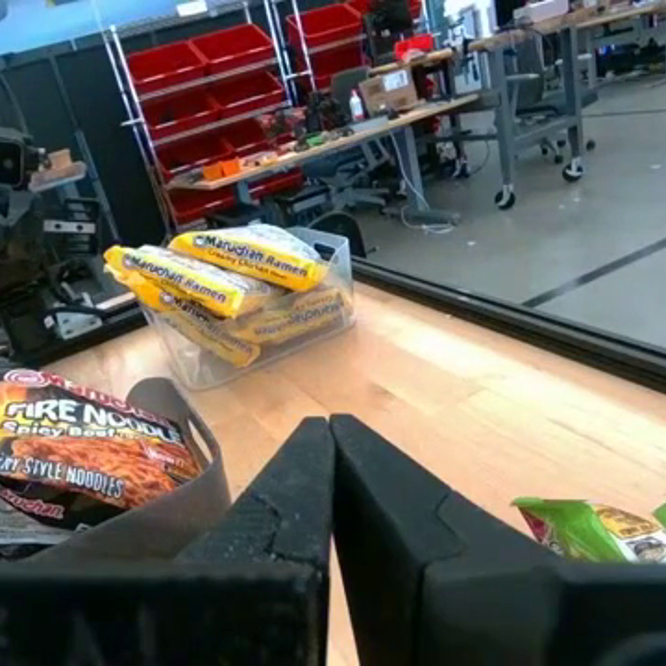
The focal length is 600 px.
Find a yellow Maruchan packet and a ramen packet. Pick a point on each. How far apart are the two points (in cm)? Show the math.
Yellow Maruchan packet: pixel (256, 250), depth ≈ 52.5 cm
Ramen packet: pixel (592, 533), depth ≈ 15.7 cm
Difference across the image ≈ 15.9 cm
Depth difference = 52.5 - 15.7 = 36.8 cm
Total distance = √(difference across the image² + depth difference²) = √(15.9² + 36.8²) = 40.1 cm
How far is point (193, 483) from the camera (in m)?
0.260
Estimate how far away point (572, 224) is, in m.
3.105
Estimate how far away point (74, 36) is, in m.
4.476
